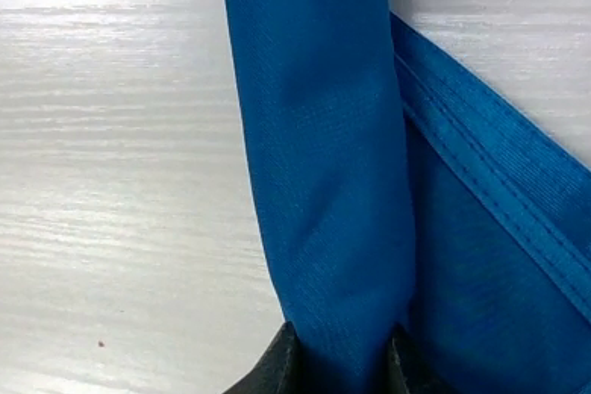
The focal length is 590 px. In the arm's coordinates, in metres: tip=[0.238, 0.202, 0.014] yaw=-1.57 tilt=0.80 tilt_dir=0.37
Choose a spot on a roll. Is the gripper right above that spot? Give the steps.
Roll: pixel (325, 173)
Where the gripper would land: (344, 347)
Offset right in the picture ≈ 0.002 m
Offset up in the picture ≈ 0.043 m
Picture right, in the arm's axes = (cos(yaw), sin(yaw)) = (cos(-1.57), sin(-1.57)) = (0.001, -1.000)
Picture up, in the arm's axes = (-sin(yaw), cos(yaw)) = (1.000, 0.001)
Move = offset right · picture right + offset up · picture up = 0.002 · (0.001, -1.000) + 0.043 · (1.000, 0.001) = (0.043, -0.002) m
Target = tip + move = (0.238, 0.202) + (0.043, -0.002) = (0.281, 0.200) m
Distance to move = √(0.043² + (-0.002)²) = 0.043 m
Lined up (within 0.02 m)? 0.043 ≥ 0.02, so no
